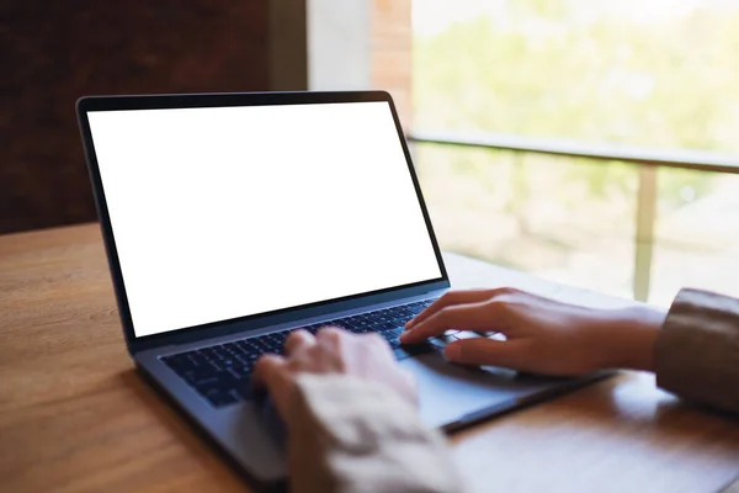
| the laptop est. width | 0.29 m. |
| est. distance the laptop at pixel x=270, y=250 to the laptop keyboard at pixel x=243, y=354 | 0.13 m. |
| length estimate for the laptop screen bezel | 0.29 m. |
